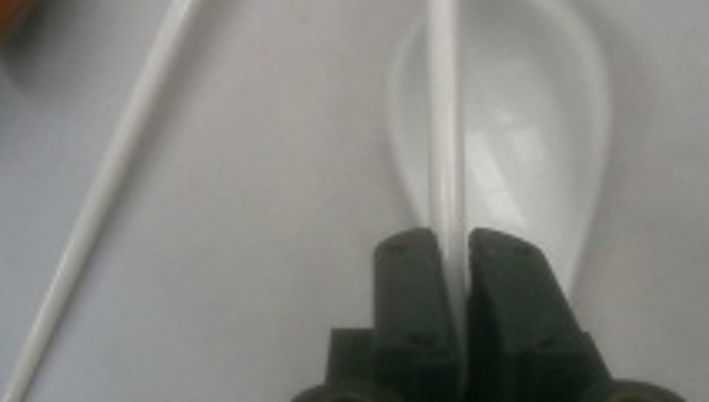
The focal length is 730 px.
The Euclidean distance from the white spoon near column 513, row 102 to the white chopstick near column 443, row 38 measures 2cm.
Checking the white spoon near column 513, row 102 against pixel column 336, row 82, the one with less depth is the white spoon near column 513, row 102.
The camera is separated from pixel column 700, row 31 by 15cm.
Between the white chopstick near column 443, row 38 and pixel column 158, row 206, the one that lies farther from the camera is pixel column 158, row 206.
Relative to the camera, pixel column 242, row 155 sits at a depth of 17cm.
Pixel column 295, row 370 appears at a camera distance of 16cm.
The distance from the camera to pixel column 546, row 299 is 7cm.
